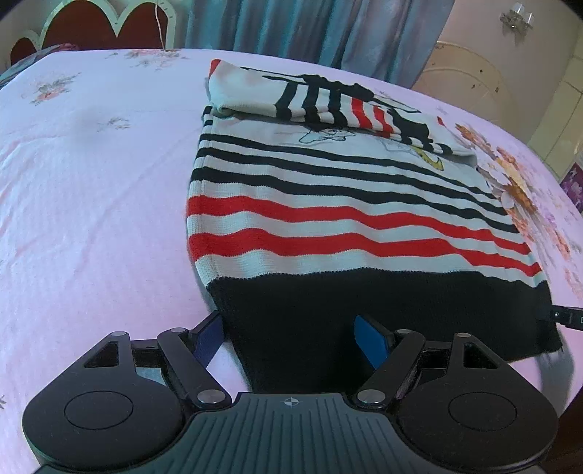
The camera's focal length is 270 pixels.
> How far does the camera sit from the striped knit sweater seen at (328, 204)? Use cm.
~22.4 centimeters.
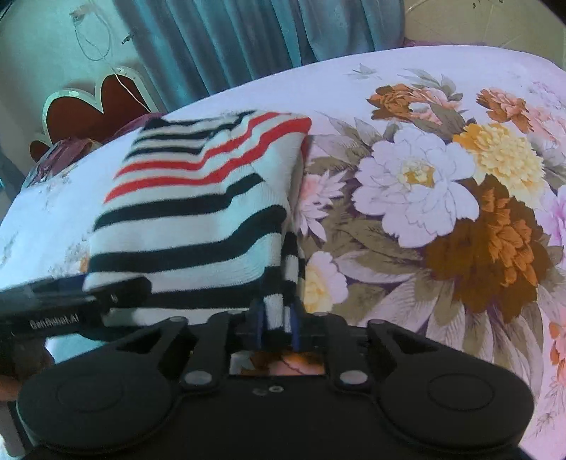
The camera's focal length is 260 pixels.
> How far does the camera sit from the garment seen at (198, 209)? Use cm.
~20.4 centimeters.
